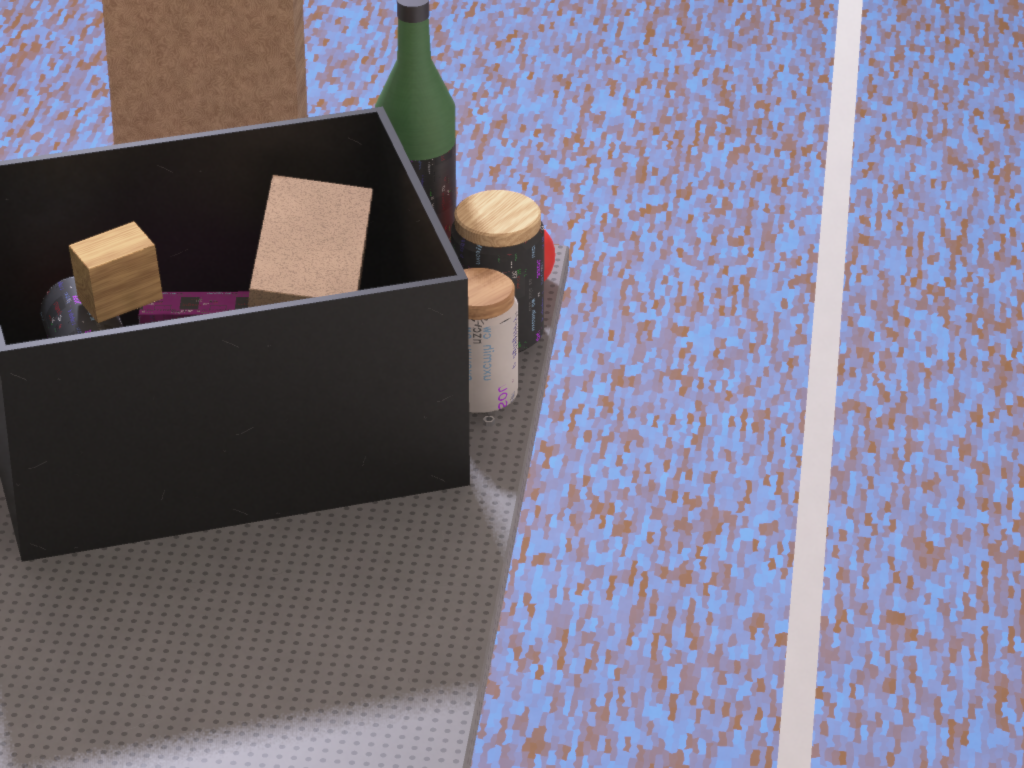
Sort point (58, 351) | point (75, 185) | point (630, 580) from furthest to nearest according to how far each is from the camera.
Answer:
point (630, 580) > point (75, 185) > point (58, 351)

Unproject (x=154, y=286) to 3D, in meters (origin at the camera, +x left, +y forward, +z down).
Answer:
(0.312, 2.786, -0.085)

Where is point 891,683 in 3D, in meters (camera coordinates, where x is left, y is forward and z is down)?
(-0.479, 4.026, 0.378)

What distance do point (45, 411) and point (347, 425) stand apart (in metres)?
0.265

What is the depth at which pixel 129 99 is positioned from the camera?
4.518m

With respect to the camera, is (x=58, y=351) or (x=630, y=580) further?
(x=630, y=580)

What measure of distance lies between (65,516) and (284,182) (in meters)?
0.384

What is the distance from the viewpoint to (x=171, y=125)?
4535mm

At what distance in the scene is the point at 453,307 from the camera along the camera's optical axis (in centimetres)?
272.2

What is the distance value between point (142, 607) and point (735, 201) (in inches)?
94.77

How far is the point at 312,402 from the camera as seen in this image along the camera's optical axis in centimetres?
273.7

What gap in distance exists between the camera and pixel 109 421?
8.824ft

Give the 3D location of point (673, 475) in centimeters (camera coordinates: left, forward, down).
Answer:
(-22.2, 438.3, 12.6)

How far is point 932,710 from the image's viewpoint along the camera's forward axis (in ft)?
13.070

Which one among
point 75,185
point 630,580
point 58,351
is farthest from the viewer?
point 630,580

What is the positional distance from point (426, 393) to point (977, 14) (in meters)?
2.898

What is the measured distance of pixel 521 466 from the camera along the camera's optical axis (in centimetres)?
285.9

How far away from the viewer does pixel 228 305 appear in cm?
290.6

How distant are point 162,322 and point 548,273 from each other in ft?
1.744

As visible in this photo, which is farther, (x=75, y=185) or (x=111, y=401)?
(x=75, y=185)

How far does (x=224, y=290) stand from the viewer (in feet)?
9.847

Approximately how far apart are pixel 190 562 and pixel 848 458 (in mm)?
1827

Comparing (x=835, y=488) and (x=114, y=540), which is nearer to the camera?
(x=114, y=540)
